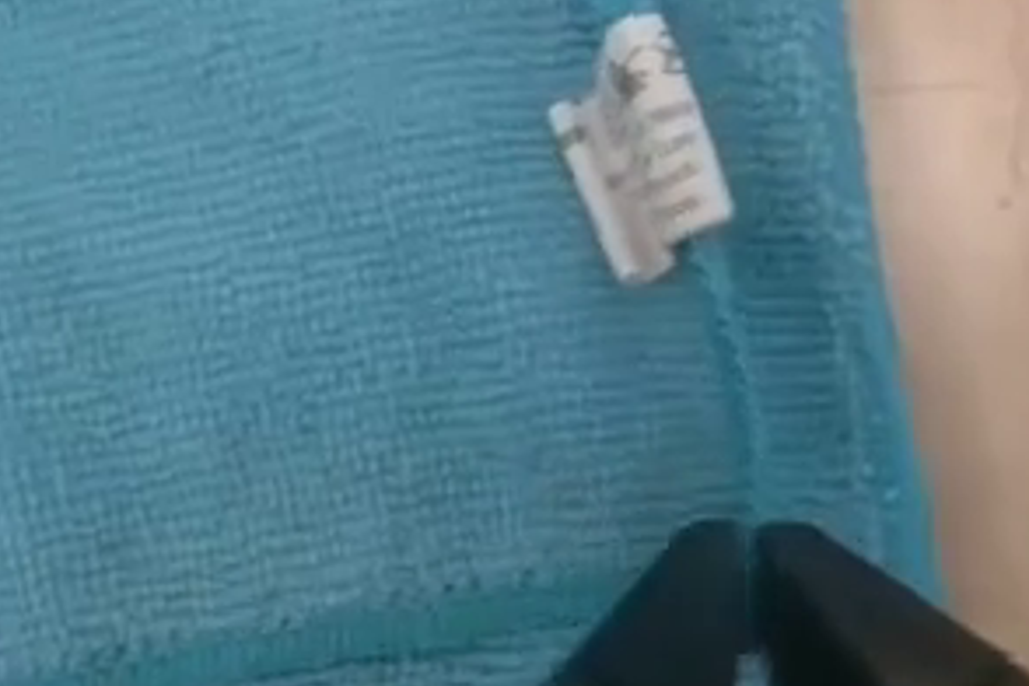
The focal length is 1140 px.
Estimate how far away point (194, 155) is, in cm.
12.2
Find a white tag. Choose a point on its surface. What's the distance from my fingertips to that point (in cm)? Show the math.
Where the fingertips would meet: at (744, 561), depth ≈ 10.9 cm
White tag: at (638, 148), depth ≈ 11.4 cm
Ahead = object depth − fingertip depth = 11.4 − 10.9 = 0.5 cm
Right of the fingertips ≈ -1.0 cm
Down from the fingertips ≈ -4.1 cm
Distance = √(ahead² + right² + down²) = √(0.5² + (-1.0)² + (-4.1)²) = 4.2 cm
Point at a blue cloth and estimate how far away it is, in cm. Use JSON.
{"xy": [117, 425], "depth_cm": 11.9}
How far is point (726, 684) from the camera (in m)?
0.073
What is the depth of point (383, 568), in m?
0.117
